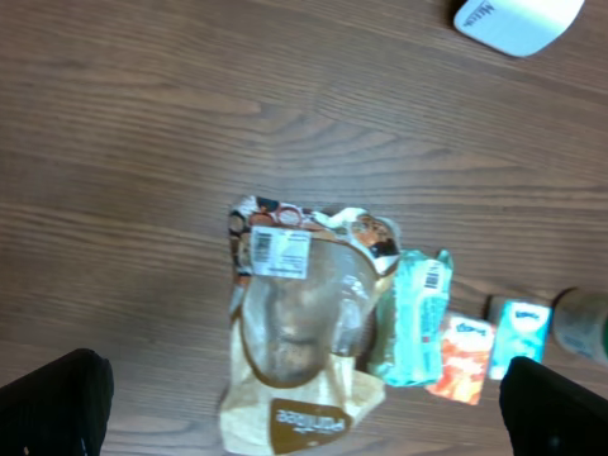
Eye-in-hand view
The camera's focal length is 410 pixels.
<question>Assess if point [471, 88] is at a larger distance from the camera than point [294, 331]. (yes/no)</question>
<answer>yes</answer>
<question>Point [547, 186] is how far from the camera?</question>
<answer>415 mm</answer>
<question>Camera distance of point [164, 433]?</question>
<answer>353 mm</answer>
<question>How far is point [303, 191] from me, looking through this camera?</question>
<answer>372 mm</answer>
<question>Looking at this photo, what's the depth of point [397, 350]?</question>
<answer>347 mm</answer>
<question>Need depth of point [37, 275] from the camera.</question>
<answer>334 mm</answer>
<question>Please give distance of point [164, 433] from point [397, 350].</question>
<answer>213 mm</answer>
